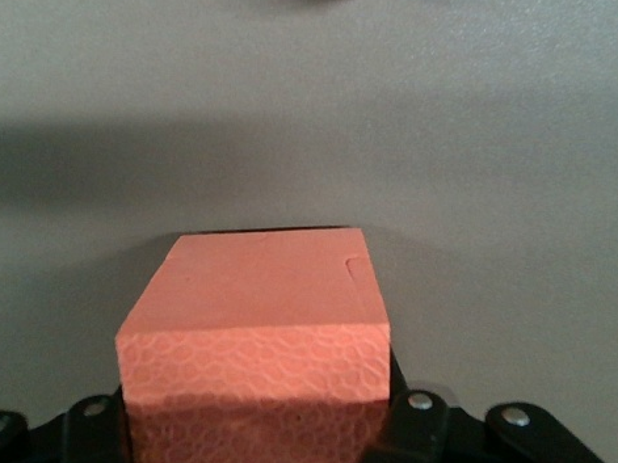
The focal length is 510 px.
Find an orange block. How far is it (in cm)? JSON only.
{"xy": [253, 341], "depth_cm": 10.9}
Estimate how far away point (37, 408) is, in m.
0.19
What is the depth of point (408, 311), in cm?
18.1
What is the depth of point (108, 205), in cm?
17.6
